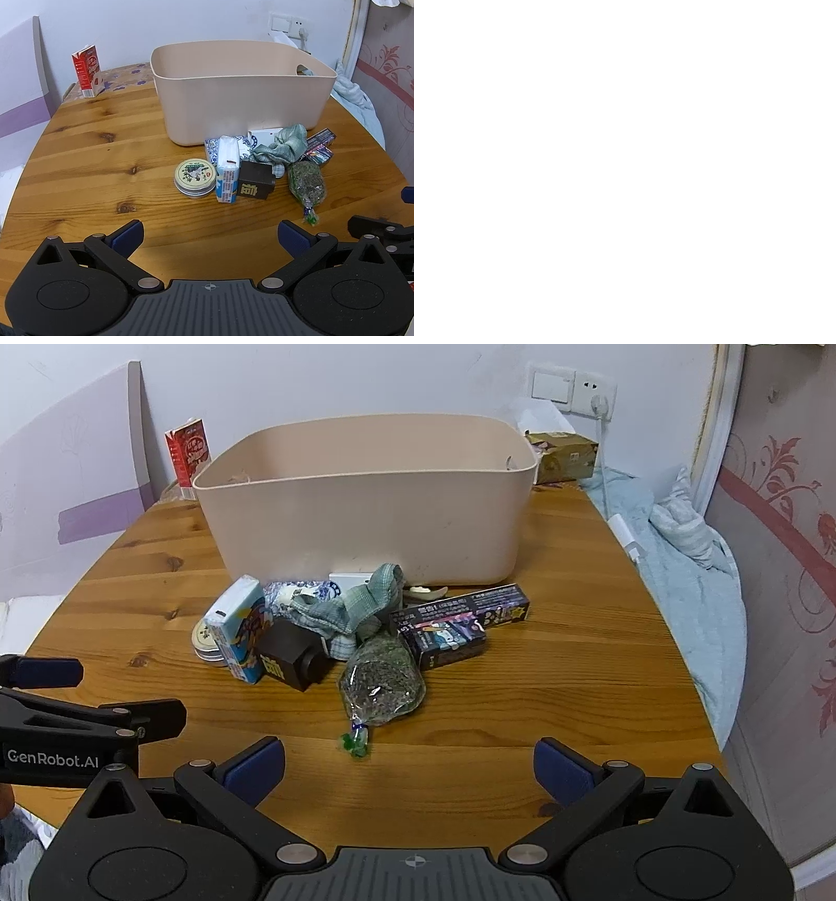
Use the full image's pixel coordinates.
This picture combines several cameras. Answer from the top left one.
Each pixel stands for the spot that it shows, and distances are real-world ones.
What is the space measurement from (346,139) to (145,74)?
52.4cm

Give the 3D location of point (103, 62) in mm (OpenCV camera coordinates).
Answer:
(-349, -357, 584)

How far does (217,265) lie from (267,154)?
0.138 metres

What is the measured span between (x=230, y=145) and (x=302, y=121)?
165 millimetres

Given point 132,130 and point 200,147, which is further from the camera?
point 132,130

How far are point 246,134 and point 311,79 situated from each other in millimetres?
127

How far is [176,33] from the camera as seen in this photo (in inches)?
22.50

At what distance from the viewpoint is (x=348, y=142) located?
0.333 metres

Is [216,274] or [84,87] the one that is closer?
[216,274]

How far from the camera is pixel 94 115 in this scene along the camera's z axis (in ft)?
1.301

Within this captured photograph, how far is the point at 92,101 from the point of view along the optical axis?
443 millimetres

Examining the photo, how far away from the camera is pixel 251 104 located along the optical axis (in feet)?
0.862

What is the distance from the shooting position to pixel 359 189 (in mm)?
257

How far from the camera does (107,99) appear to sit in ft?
1.452

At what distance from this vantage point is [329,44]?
0.642m

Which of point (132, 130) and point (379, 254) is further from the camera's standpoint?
point (132, 130)

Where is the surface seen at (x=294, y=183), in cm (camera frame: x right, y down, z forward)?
(10.7, 1.9, 24.0)
